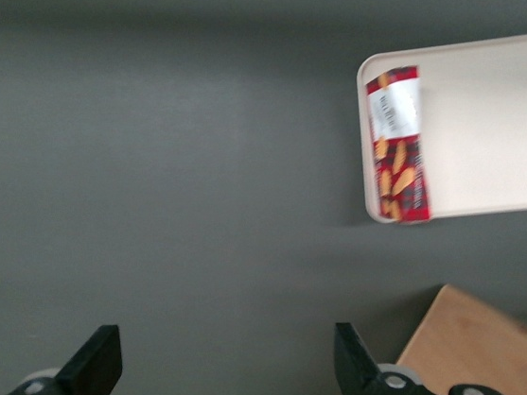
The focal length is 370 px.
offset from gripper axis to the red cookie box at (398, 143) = Right 22.3 cm / up 8.6 cm.
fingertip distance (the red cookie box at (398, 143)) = 44.5 cm.
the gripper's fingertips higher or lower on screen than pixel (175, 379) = Higher.
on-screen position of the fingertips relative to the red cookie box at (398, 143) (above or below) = Below.
